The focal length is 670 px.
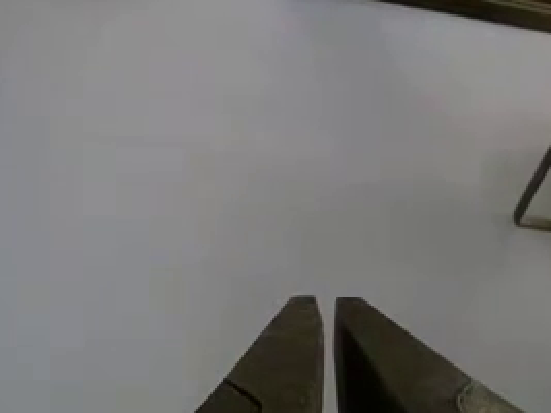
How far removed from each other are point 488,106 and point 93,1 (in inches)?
13.07

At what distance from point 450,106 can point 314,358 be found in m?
0.474

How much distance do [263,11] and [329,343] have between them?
0.360 metres

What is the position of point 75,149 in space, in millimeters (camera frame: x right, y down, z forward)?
(-124, -35, 415)

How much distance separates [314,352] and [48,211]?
1.045ft

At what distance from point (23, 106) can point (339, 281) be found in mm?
236

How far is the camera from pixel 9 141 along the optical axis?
409 millimetres

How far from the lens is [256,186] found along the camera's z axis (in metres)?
0.417

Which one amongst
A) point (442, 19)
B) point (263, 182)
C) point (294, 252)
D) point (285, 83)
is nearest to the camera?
point (294, 252)

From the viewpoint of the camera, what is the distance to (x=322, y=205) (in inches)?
16.32

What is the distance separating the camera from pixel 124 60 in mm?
497

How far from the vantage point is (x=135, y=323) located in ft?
1.075

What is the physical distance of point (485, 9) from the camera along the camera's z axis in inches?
25.70

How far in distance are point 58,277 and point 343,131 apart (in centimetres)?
22.7

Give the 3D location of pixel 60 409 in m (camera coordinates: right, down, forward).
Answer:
(-0.093, 0.088, 0.288)

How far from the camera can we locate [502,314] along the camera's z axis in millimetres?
373

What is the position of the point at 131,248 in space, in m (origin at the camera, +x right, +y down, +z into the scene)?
(-0.078, 0.023, 0.362)

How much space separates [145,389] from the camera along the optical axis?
30.2cm

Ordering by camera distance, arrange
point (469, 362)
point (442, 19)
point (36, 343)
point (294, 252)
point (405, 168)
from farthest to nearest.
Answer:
point (442, 19), point (405, 168), point (294, 252), point (469, 362), point (36, 343)

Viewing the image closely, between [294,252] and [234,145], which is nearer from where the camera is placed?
[294,252]

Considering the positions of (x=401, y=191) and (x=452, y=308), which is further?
(x=401, y=191)

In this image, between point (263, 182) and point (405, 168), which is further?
point (405, 168)

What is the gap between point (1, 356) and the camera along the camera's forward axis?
0.302m
